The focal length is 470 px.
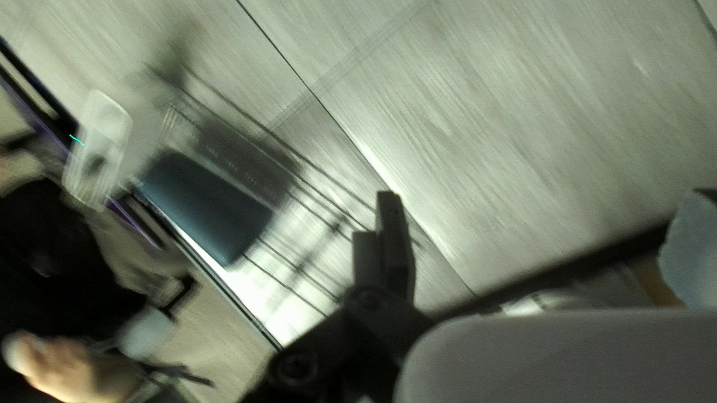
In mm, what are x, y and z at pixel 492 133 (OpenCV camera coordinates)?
(130, -66, 467)

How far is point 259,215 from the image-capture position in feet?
1.72

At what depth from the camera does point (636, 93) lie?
41.4cm

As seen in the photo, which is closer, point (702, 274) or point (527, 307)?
point (702, 274)

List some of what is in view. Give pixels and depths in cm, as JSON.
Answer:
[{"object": "person", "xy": [15, 269], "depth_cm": 98.3}]

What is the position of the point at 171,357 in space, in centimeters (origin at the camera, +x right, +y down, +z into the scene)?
(-97.8, 81.6, 242.9)

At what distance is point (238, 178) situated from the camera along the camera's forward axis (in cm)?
58.6

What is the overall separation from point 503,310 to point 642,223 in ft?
0.56

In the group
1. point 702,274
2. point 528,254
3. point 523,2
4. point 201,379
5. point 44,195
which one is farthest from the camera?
point 201,379

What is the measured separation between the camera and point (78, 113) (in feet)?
2.03

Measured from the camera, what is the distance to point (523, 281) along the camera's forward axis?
53.6cm

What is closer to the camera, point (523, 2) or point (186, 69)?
point (523, 2)

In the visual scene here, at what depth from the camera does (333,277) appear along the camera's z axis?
0.62 meters

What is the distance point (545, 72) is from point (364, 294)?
1.250 ft

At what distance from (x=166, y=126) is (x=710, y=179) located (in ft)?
1.85

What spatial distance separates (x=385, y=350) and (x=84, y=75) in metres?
0.63

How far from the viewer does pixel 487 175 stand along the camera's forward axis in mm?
489

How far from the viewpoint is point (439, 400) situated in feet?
0.24
